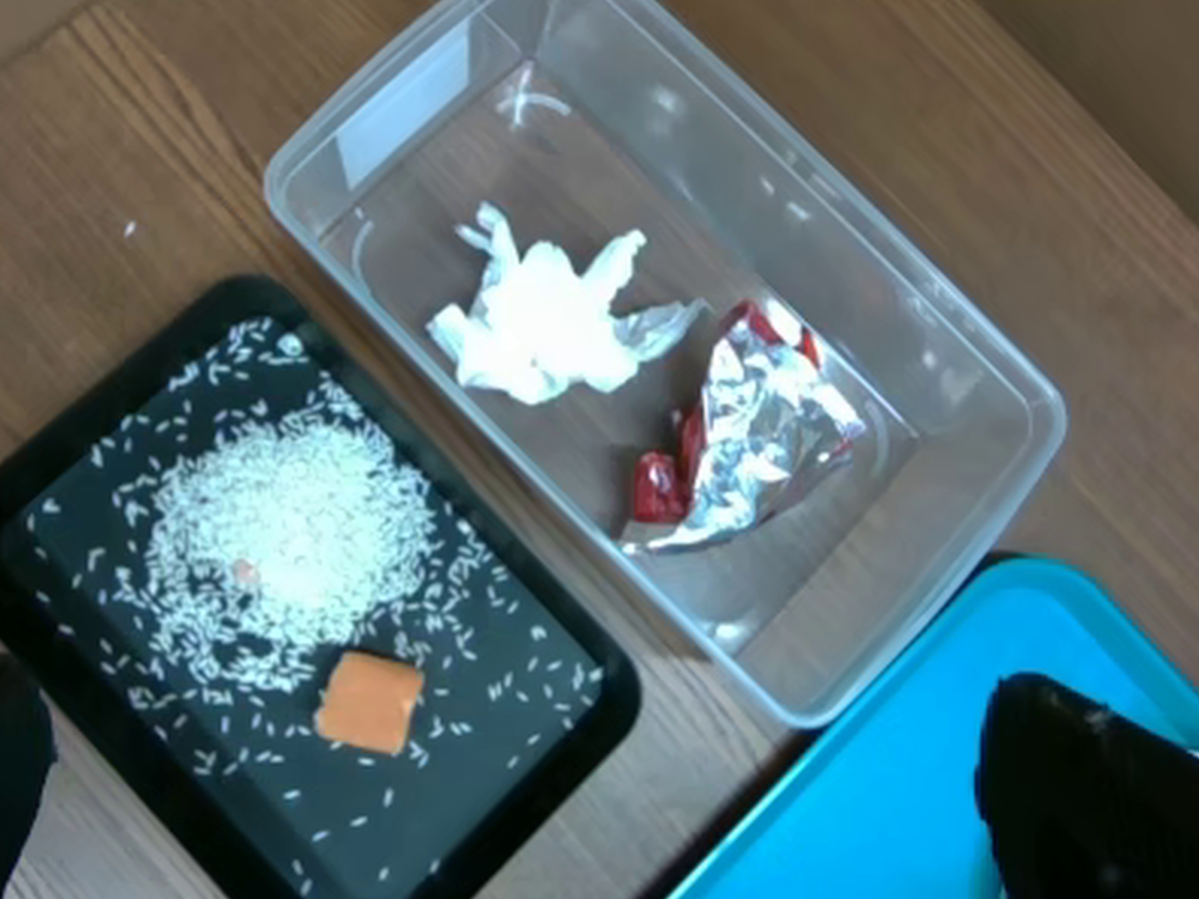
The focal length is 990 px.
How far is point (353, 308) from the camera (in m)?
0.487
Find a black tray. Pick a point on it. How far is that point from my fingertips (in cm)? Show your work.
Where the fingertips would meet: pixel (506, 710), depth ≈ 9.5 cm
Black tray: pixel (402, 809), depth ≈ 44.6 cm
Ahead = object depth − fingertip depth = 44.6 − 9.5 = 35.1 cm
Right of the fingertips ≈ -5.1 cm
Down from the fingertips ≈ 16.9 cm
Distance = √(ahead² + right² + down²) = √(35.1² + (-5.1)² + 16.9²) = 39.3 cm
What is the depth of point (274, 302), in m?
0.483
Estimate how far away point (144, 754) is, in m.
0.436
